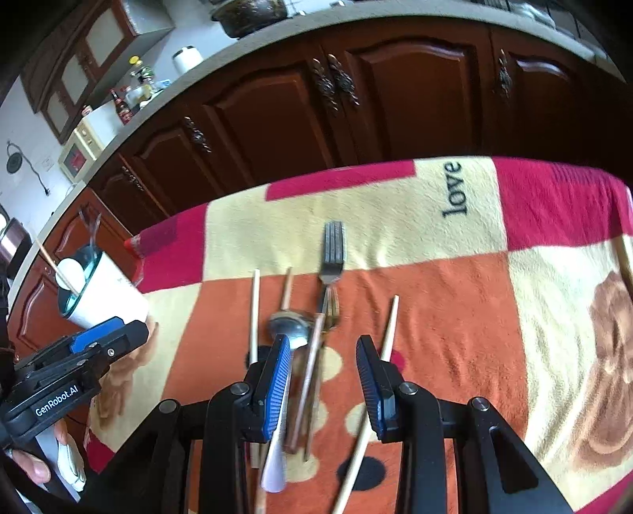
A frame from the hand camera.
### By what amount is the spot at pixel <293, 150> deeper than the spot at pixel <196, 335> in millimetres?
Around 363 millimetres.

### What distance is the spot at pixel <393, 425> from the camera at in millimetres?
Around 66 millimetres.

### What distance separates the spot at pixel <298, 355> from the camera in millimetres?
Around 190 millimetres.

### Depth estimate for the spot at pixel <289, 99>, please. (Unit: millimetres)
Around 478 millimetres.

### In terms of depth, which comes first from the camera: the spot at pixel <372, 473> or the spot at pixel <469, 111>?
The spot at pixel <372, 473>.

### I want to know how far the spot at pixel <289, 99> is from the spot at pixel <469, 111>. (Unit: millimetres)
Around 451 millimetres.

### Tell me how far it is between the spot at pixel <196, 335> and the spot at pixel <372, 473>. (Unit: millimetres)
Around 222 millimetres.

